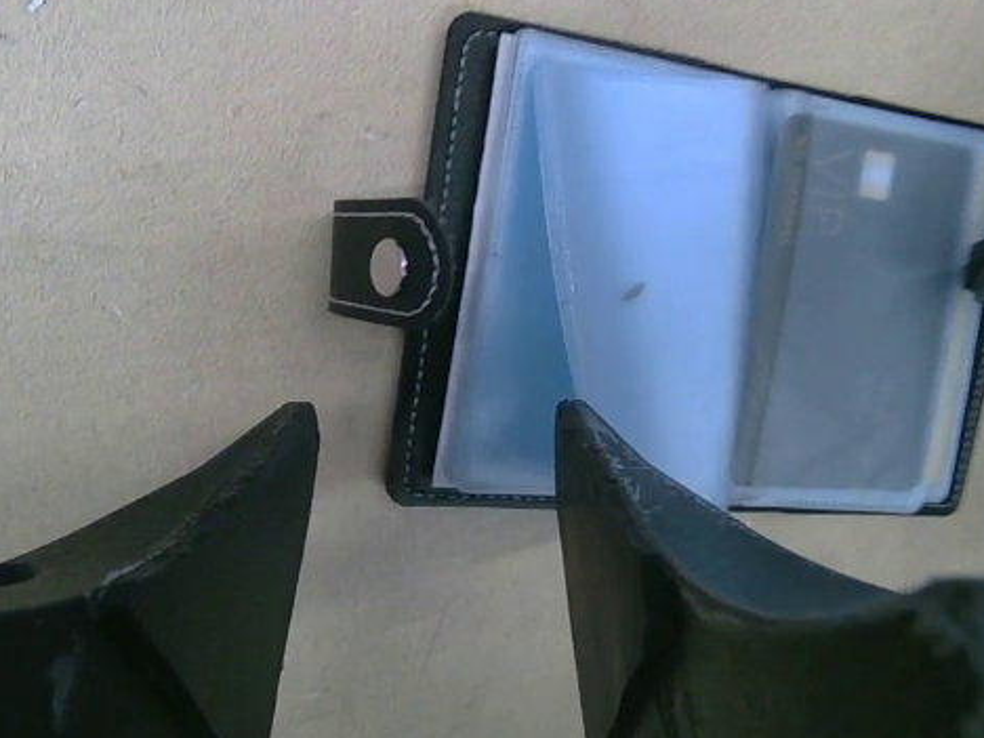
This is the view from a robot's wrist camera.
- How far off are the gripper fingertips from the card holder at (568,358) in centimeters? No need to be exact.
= 4
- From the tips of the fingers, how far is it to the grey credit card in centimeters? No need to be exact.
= 11
